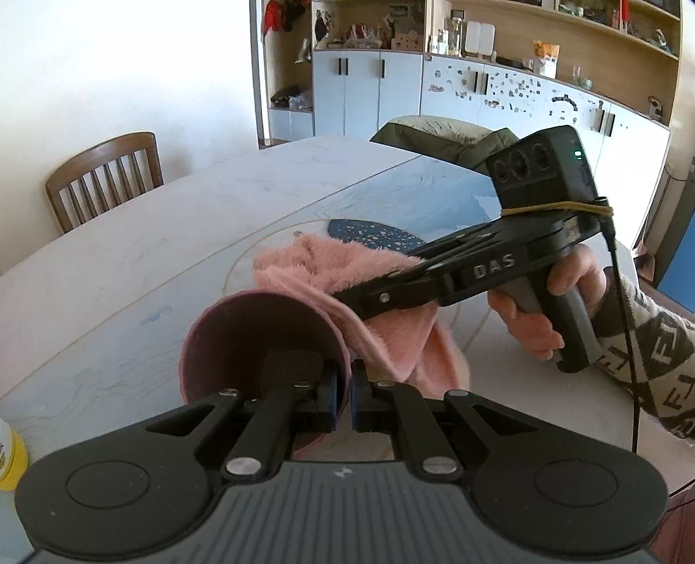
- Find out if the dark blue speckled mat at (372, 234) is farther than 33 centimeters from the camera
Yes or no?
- yes
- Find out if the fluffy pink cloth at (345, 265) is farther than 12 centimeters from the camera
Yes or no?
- yes
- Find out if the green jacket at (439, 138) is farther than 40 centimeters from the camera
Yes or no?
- yes
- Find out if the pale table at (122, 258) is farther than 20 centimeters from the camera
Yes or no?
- yes
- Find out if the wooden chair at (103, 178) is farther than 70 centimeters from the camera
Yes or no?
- yes
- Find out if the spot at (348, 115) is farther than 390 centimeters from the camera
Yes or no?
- no
